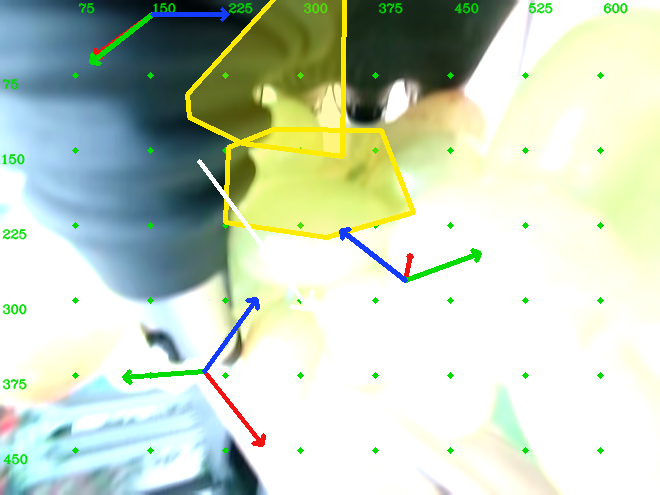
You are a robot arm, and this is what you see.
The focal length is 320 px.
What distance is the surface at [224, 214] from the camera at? 5.8 centimetres
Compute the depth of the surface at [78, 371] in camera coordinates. 9.7 centimetres
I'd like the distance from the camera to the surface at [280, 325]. 10.0 centimetres
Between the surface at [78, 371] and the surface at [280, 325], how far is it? 6.1 centimetres
